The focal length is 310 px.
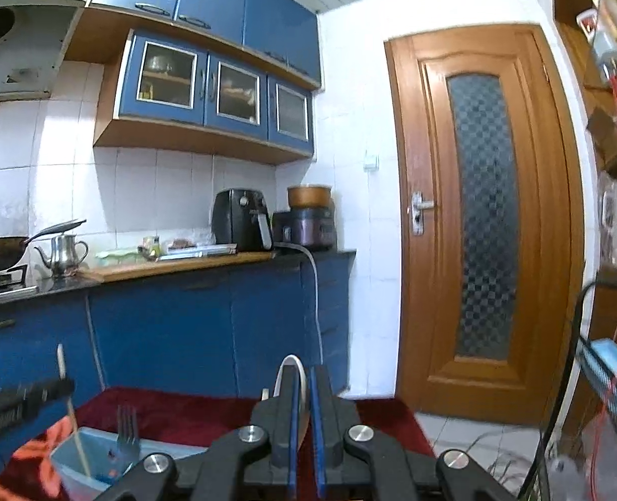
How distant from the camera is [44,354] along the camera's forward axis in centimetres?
50.0

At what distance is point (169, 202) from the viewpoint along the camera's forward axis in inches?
51.87

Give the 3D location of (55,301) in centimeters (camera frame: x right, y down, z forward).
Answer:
(-59.8, 9.6, 54.2)

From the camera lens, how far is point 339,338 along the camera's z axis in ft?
5.019

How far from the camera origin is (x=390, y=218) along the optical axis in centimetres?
145.8

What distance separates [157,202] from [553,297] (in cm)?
176.0

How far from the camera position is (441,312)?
1.243m

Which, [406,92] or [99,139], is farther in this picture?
[406,92]

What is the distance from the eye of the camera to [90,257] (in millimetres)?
1014

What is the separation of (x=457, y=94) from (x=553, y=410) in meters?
1.287

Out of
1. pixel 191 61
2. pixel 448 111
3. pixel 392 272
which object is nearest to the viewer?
pixel 191 61

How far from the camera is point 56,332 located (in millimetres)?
536

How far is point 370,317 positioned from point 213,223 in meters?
0.905

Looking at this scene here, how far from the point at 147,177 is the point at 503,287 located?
1.610 meters

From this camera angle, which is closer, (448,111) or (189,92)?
(189,92)

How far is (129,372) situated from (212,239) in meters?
0.697

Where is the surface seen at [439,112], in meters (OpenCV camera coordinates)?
(0.580, -0.639, 1.202)

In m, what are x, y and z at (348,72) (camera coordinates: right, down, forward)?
(0.227, -1.015, 1.527)

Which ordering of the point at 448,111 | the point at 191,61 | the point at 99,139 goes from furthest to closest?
the point at 448,111, the point at 191,61, the point at 99,139

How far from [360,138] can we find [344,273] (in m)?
0.711

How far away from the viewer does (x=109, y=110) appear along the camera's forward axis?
87.0cm

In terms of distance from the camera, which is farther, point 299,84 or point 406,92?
point 299,84

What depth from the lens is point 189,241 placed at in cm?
111.9
